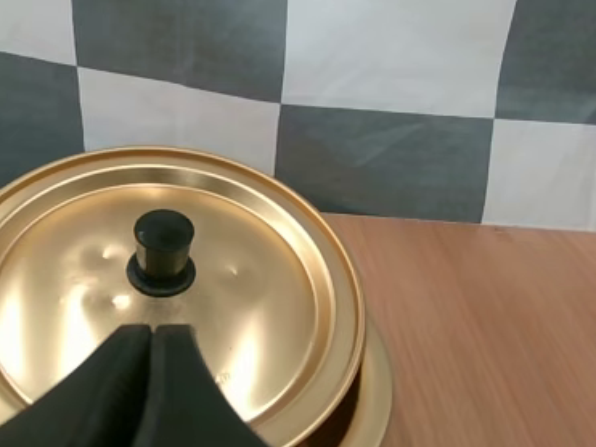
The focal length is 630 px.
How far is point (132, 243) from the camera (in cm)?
27.0
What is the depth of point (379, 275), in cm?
39.8
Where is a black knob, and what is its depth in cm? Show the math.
Position in the image: (159, 269)
Opposite edges: (161, 209), (161, 296)
Apparent size = 296 - 209 = 87 px
Physical size ≈ 3.3 cm
Depth = focal length · physical size / apparent size = 630 · 3.3 / 87 = 23.9 cm
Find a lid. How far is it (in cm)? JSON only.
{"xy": [106, 240], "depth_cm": 27.0}
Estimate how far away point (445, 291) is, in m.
0.386
